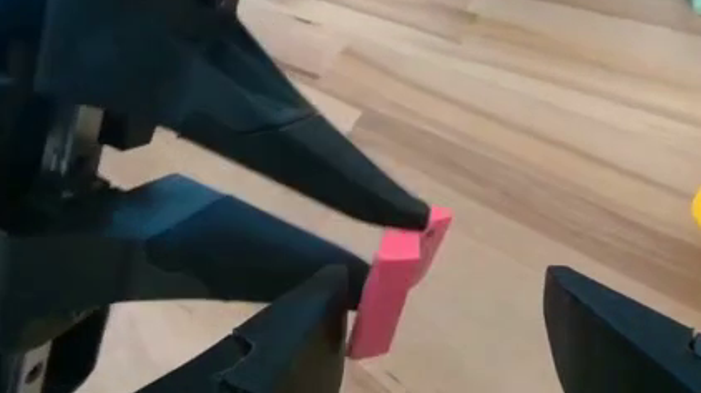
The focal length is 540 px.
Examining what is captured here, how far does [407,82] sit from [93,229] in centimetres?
26.4

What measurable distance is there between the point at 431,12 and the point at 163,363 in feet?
0.930

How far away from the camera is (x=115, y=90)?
0.355ft

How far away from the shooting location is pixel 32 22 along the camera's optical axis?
0.113 m

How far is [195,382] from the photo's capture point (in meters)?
0.063

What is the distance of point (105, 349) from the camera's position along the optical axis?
35.5 centimetres

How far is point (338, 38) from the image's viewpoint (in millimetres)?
398

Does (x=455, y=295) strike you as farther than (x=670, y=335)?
Yes

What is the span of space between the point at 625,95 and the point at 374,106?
15.2 centimetres

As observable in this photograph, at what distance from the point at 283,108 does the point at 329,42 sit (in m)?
0.302

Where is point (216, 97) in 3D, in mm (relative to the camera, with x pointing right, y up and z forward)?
(-26, 20, 109)

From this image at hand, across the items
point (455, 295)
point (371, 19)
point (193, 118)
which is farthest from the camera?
point (371, 19)

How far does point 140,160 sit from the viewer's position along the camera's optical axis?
0.426 meters

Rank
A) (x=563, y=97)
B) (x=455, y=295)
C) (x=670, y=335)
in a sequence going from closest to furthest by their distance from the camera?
(x=670, y=335)
(x=455, y=295)
(x=563, y=97)

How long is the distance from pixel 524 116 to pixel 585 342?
0.238 m

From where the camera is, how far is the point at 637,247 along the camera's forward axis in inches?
9.67

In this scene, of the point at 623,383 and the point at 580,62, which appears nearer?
the point at 623,383

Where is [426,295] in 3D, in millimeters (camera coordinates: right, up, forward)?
(40, -52, 280)

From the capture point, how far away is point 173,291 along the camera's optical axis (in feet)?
0.398

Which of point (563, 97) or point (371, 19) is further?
point (371, 19)

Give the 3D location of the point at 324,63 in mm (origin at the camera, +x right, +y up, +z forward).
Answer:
(-17, 95, 392)

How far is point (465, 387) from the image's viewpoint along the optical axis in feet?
0.824
